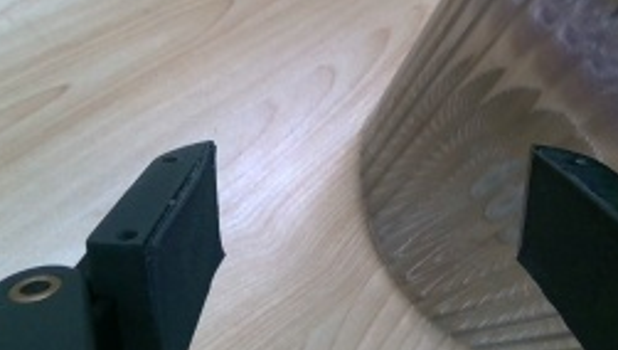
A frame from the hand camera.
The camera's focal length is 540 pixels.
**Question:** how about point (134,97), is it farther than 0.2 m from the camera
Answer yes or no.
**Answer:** Yes

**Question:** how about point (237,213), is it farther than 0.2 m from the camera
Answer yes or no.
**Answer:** Yes

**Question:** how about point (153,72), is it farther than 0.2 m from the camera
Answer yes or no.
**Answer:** Yes

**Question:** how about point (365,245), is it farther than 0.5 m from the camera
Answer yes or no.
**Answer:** No

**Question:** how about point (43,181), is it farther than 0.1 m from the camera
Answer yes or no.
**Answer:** Yes

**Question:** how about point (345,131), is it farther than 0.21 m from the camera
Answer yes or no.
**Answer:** Yes

